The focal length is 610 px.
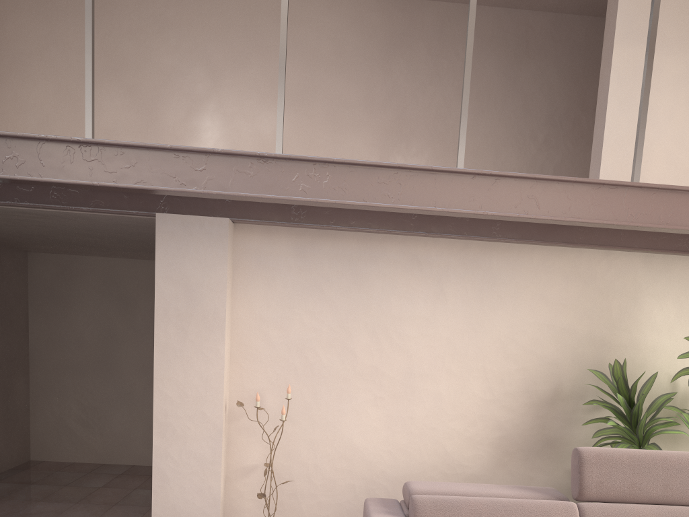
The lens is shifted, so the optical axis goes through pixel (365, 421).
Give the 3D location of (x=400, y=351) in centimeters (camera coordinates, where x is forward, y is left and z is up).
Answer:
(373, -22, 43)

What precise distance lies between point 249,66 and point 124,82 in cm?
105

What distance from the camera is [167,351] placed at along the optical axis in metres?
3.47

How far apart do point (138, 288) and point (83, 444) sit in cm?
165

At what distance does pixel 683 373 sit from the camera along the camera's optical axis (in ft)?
11.4

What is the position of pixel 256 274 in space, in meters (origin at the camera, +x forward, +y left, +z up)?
(3.62, 0.65, 0.87)

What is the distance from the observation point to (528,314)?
12.3 ft

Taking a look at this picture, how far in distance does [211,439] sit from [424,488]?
1.33 m

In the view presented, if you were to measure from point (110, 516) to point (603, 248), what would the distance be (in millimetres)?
3819

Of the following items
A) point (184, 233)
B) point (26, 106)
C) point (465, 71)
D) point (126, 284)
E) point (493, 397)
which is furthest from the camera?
point (126, 284)

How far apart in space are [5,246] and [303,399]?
357 cm

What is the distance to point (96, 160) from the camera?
111 inches

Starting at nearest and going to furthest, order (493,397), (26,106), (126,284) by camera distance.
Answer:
(493,397), (26,106), (126,284)

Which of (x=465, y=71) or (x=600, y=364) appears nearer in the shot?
(x=465, y=71)

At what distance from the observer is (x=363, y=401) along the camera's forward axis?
12.3ft

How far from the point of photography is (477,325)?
147 inches

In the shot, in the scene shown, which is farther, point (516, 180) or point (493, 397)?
point (493, 397)

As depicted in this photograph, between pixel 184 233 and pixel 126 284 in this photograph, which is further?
pixel 126 284

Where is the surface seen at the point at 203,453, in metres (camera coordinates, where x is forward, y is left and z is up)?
(3.57, 0.94, -0.19)

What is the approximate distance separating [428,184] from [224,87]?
10.4ft

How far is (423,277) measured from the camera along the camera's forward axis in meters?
3.68

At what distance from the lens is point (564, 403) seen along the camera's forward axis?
151 inches

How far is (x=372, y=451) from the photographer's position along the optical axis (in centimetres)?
381
